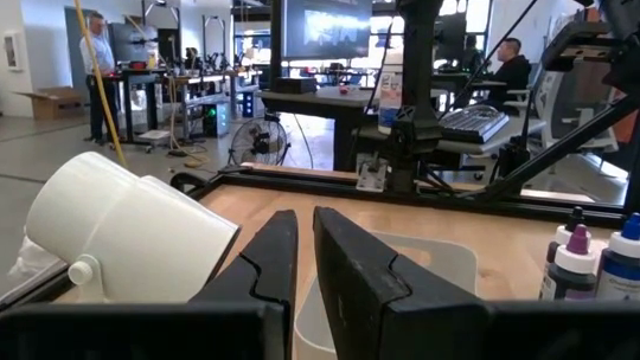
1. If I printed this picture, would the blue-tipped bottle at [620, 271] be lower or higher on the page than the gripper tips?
Lower
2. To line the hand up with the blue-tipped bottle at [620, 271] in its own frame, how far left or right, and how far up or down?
Right by 13.1 in, down by 7.1 in
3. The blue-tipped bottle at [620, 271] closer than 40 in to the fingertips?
Yes
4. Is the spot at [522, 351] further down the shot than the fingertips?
Yes
